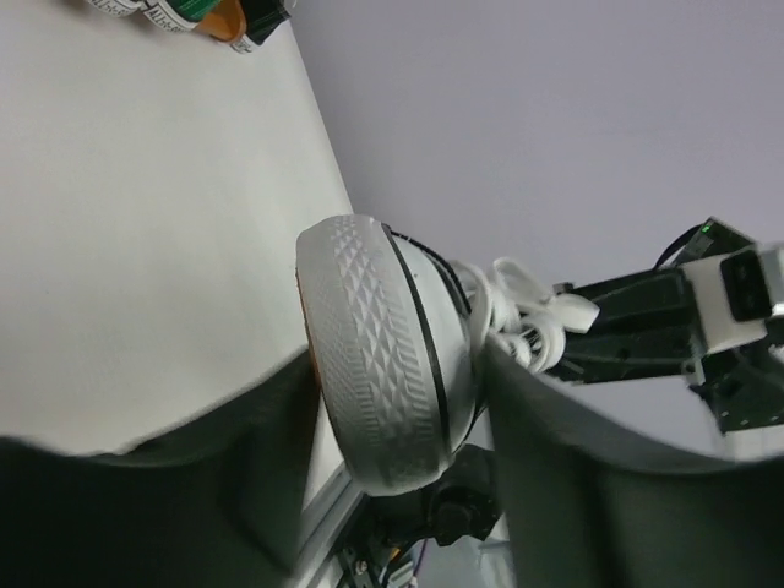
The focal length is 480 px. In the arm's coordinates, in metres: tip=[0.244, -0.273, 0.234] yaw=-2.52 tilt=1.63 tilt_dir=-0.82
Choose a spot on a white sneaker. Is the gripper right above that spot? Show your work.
White sneaker: at (398, 319)
Going straight down, the gripper lands at: (401, 356)
Error right in the image ≈ -0.032 m
Error up in the image ≈ -0.019 m, ignoring height (the point only appears above the landing spot because of the viewpoint)
Image right, in the arm's axes = (cos(yaw), sin(yaw)) = (cos(-2.52), sin(-2.52)) = (-0.813, -0.582)
Image up, in the arm's axes = (-sin(yaw), cos(yaw)) = (0.582, -0.813)
Move = error right * image right + error up * image up = -0.032 * (-0.813, -0.582) + (-0.019) * (0.582, -0.813) = (0.015, 0.034) m
Target = tip + move = (0.244, -0.273) + (0.015, 0.034) = (0.259, -0.239) m
Length of the move = sqrt(0.015^2 + 0.034^2) = 0.037 m
Lined up (within 0.02 m)? 0.037 >= 0.02, so no
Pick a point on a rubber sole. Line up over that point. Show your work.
Rubber sole: at (365, 336)
Going straight down, the gripper lands at: (401, 356)
Error right in the image ≈ -0.034 m
Error up in the image ≈ -0.024 m, ignoring height (the point only appears above the landing spot because of the viewpoint)
Image right, in the arm's axes = (cos(yaw), sin(yaw)) = (cos(-2.52), sin(-2.52)) = (-0.813, -0.582)
Image up, in the arm's axes = (-sin(yaw), cos(yaw)) = (0.582, -0.813)
Move = error right * image right + error up * image up = -0.034 * (-0.813, -0.582) + (-0.024) * (0.582, -0.813) = (0.014, 0.039) m
Target = tip + move = (0.244, -0.273) + (0.014, 0.039) = (0.258, -0.234) m
Length of the move = sqrt(0.014^2 + 0.039^2) = 0.041 m
Lined up to begin with (within 0.02 m)? 0.041 >= 0.02, so no
